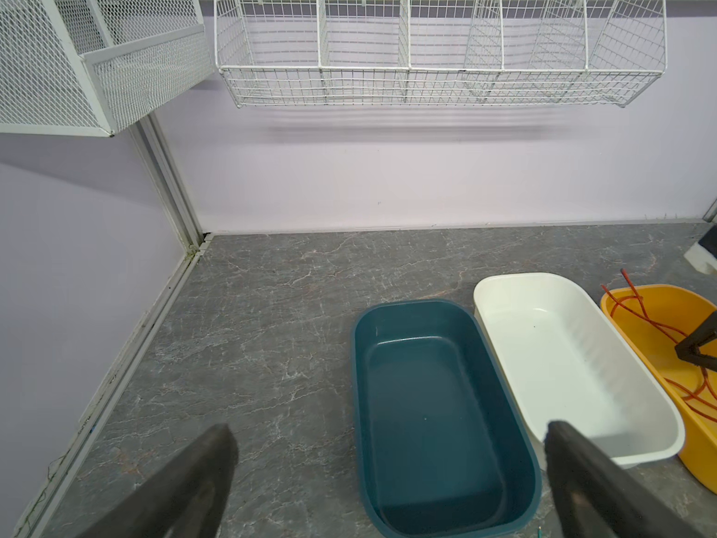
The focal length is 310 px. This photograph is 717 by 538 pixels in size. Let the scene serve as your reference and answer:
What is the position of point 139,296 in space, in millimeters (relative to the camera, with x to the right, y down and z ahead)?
(-369, 44, 566)

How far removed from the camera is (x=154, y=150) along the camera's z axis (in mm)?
580

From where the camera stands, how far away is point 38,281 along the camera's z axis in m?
0.403

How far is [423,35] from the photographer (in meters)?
0.484

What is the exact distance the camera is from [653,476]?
312 mm

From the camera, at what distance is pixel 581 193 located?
65.0cm

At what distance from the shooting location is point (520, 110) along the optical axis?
556 millimetres

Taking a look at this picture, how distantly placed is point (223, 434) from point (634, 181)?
86.7 cm

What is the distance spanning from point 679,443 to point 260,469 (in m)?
0.420

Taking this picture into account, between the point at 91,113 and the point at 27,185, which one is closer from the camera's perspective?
the point at 91,113

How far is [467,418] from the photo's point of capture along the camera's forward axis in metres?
0.366

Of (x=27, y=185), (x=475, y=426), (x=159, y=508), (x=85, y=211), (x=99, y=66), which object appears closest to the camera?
(x=159, y=508)

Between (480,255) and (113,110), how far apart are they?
0.553m

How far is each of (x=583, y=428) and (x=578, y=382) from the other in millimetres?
59

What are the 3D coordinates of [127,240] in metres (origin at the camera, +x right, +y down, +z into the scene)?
(-0.373, -0.044, 0.544)

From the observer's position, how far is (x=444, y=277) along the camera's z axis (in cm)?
55.2

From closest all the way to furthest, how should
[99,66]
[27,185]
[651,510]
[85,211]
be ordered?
1. [651,510]
2. [99,66]
3. [27,185]
4. [85,211]

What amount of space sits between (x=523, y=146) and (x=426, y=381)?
1.568ft

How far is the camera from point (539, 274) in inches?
17.75

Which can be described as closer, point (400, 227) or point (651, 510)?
point (651, 510)

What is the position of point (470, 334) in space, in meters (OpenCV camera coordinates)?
(0.149, 0.081, 0.399)

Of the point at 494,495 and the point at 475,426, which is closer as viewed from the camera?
the point at 494,495

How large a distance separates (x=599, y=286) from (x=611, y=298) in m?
0.121
